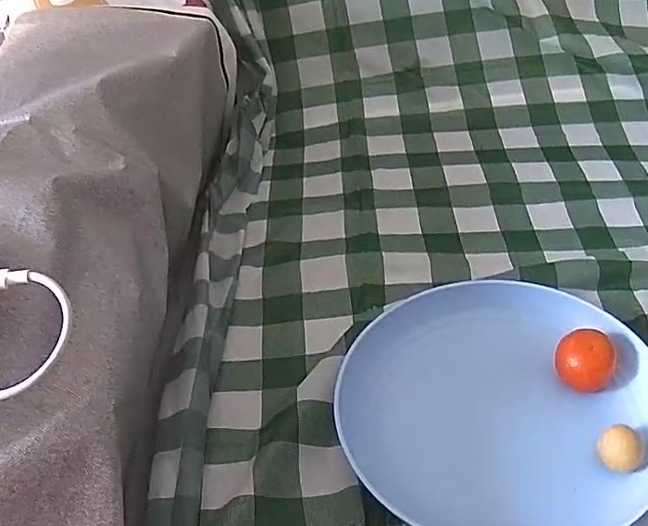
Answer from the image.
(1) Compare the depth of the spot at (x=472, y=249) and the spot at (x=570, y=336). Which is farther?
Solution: Of the pair the spot at (x=472, y=249) and the spot at (x=570, y=336), the one farther out is the spot at (x=472, y=249).
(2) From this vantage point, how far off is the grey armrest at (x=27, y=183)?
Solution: The photo places the grey armrest at (x=27, y=183) at a depth of 35.7cm.
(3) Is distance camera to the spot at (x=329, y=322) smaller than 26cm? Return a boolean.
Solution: false
